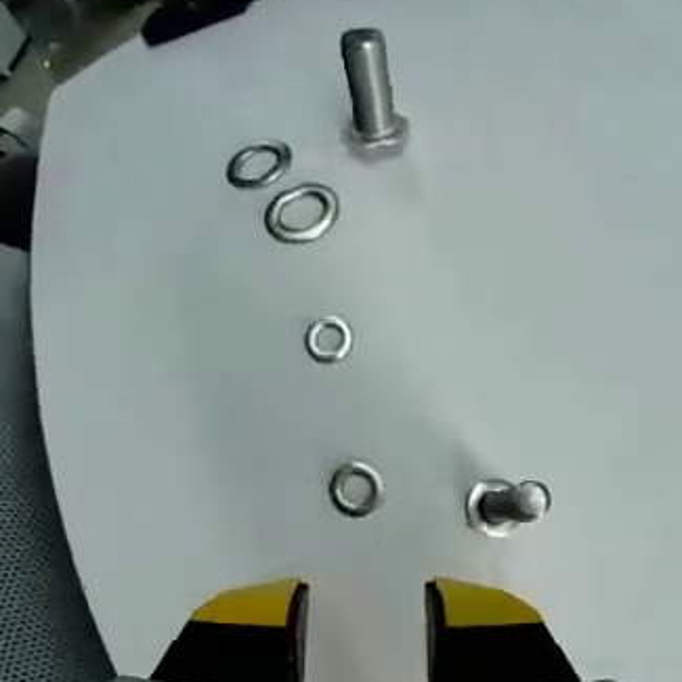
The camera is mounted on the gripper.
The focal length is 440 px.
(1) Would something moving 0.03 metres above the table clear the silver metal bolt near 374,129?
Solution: no
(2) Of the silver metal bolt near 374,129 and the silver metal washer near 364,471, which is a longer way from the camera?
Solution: The silver metal bolt is the farther one.
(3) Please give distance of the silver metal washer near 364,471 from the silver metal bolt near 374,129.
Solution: Around 0.158 metres.
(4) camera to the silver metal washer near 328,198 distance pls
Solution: It's roughly 0.197 metres from the lens.
